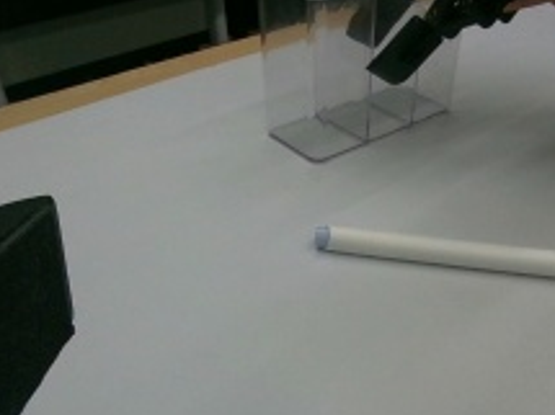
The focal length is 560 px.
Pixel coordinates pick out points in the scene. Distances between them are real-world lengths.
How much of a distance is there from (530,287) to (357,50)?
0.176 meters

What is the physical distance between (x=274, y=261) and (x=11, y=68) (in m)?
1.641

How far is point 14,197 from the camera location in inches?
14.16

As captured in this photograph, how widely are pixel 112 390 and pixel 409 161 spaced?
232mm

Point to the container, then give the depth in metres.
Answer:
[349, 78], 0.358 metres

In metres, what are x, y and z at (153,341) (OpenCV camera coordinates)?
(-0.055, 0.060, 0.248)

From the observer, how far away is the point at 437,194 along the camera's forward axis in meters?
0.330

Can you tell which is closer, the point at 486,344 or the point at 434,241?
the point at 486,344

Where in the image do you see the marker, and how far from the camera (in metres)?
(458,251), 0.271 metres

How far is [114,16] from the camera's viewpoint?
1.713m

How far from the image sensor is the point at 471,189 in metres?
0.333

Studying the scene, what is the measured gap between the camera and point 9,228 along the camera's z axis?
3.11 inches

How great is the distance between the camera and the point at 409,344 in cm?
23.6

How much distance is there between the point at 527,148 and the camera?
37.0cm

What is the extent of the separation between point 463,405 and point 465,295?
0.064m

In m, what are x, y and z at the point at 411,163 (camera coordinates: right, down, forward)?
(0.087, -0.028, 0.362)

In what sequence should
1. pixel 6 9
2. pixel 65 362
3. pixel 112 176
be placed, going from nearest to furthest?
1. pixel 65 362
2. pixel 112 176
3. pixel 6 9

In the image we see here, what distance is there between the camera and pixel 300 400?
0.216 m

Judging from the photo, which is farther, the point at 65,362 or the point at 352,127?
the point at 352,127
